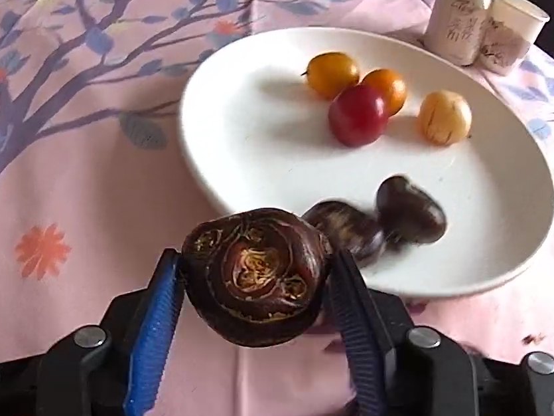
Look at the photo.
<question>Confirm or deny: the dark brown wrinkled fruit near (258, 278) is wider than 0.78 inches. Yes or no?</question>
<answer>Yes.</answer>
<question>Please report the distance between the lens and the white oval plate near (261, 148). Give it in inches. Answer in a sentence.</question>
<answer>The white oval plate near (261, 148) sits about 10 inches away.</answer>
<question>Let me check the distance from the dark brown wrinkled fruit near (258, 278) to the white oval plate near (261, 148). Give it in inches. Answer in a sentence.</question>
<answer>They're about 6 inches apart.</answer>
